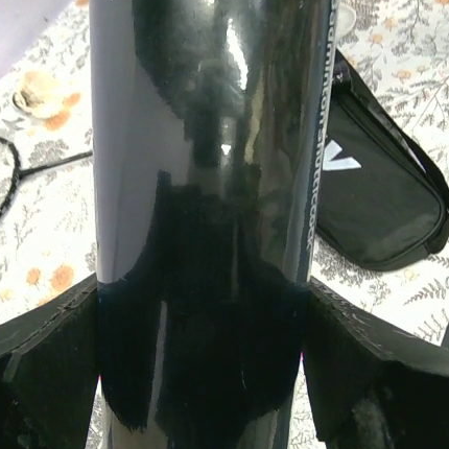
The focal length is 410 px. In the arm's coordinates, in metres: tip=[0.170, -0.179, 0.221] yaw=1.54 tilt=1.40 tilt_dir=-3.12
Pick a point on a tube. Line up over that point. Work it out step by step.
Tube: at (206, 134)
Where the gripper would land: (202, 284)
Offset right in the image ≈ 0.021 m
Offset up in the image ≈ 0.008 m
Image right, in the arm's axes = (cos(yaw), sin(yaw)) = (cos(1.54), sin(1.54)) = (0.031, 1.000)
Image up, in the arm's axes = (-sin(yaw), cos(yaw)) = (-1.000, 0.031)
Move = offset right * image right + offset up * image up = 0.021 * (0.031, 1.000) + 0.008 * (-1.000, 0.031) = (-0.007, 0.021) m
Target = tip + move = (0.170, -0.179) + (-0.007, 0.021) = (0.163, -0.158) m
Length of the move = sqrt((-0.007)^2 + 0.021^2) = 0.022 m
Already lined up (within 0.02 m)? 0.022 >= 0.02, so no
